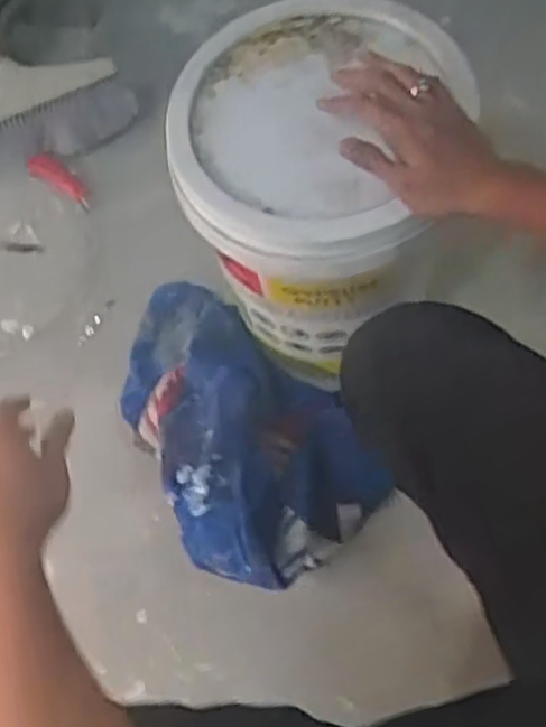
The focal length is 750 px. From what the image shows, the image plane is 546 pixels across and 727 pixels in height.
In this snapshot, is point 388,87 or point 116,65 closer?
point 388,87

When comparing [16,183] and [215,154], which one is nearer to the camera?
[215,154]

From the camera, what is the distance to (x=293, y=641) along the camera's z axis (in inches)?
35.09

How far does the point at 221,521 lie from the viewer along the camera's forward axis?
82.0cm

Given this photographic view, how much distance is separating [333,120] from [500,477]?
1.119 ft

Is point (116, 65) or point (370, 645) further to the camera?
point (116, 65)

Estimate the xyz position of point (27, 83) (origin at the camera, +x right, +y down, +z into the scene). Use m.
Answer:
(-0.336, -0.383, 1.025)

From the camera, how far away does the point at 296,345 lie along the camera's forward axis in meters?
0.908

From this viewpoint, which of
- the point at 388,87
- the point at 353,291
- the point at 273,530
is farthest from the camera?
the point at 273,530

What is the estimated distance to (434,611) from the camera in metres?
0.887

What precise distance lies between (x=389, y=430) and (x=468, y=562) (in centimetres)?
13.4

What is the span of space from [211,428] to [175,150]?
1.060 ft

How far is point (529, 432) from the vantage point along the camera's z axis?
0.649 meters

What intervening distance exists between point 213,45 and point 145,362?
418mm

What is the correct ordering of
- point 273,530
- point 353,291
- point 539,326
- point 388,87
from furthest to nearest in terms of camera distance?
point 539,326 > point 273,530 > point 353,291 > point 388,87

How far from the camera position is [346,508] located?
88.5cm

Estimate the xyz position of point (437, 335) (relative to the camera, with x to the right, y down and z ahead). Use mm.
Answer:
(152, -26, 698)

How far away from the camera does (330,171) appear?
67.4cm

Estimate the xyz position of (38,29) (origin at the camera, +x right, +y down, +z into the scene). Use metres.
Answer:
(-0.350, -0.499, 1.121)

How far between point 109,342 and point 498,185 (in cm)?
62.4

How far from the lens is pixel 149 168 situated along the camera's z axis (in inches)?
42.13

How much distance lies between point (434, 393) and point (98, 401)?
1.738 ft

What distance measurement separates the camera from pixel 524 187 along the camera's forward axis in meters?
0.630
